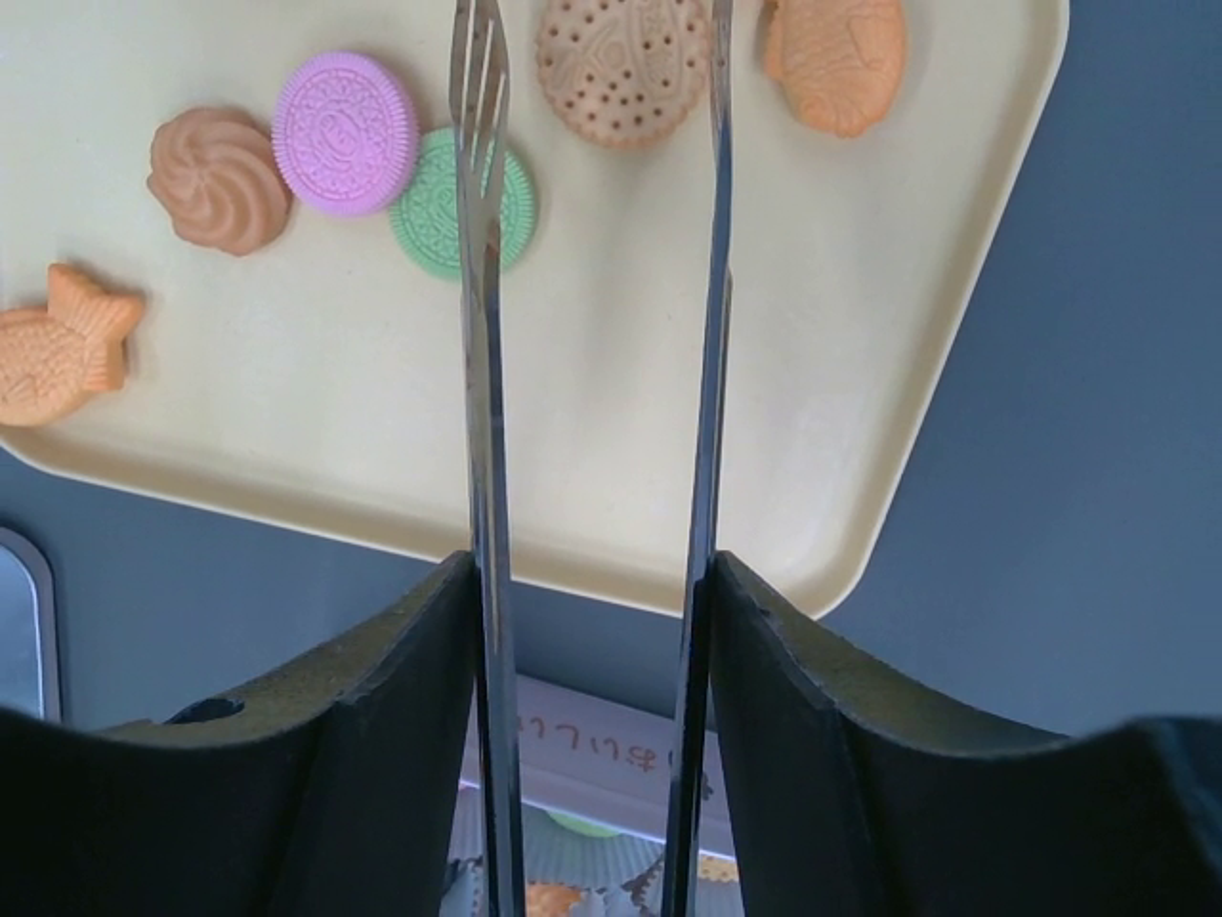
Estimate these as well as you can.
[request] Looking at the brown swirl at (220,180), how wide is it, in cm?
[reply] 3.7 cm
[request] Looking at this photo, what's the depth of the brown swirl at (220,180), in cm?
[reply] 21.5 cm
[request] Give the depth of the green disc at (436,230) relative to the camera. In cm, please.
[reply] 22.3 cm
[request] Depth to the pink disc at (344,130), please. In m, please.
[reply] 0.211 m
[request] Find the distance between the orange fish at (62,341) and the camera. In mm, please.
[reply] 232 mm
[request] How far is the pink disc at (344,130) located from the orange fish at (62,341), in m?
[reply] 0.114 m
